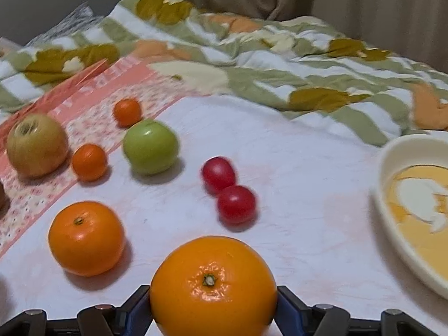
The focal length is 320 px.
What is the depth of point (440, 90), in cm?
76.8
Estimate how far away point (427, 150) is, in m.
0.271
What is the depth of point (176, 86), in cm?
46.6
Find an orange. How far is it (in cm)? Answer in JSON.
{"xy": [212, 295], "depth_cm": 11.3}
